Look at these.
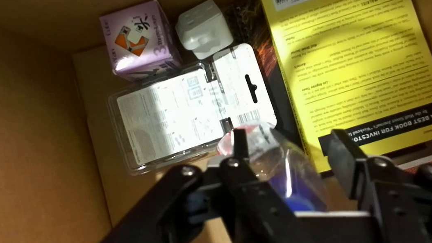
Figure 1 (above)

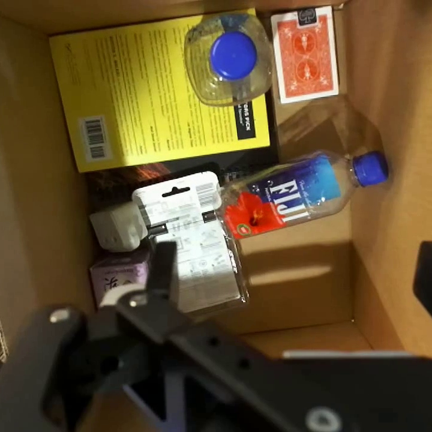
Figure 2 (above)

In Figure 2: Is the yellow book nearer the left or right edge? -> Left
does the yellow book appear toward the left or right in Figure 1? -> Right
